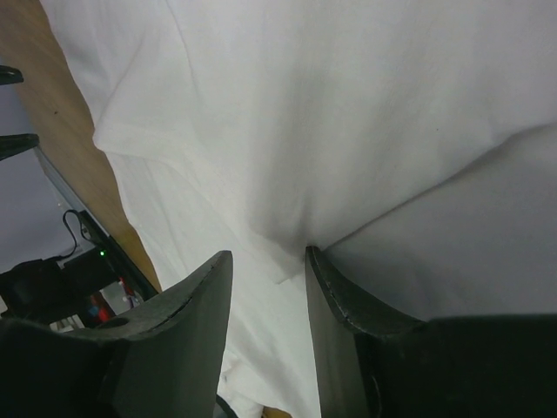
lens-to-spot at pixel [503, 225] distance	8.3 cm.
camera depth of the white t-shirt @ [348, 104]	10.0 cm.
measured distance the white t-shirt @ [348, 104] to the spot at pixel [503, 225]	5.2 cm.
real distance the spot at pixel [252, 26] to the spot at pixel [539, 303]	11.5 cm.
the spot at pixel [489, 381] camera range	3.0 cm.
farther target (the spot at pixel [204, 193], the spot at pixel [539, 303])	The spot at pixel [204, 193].
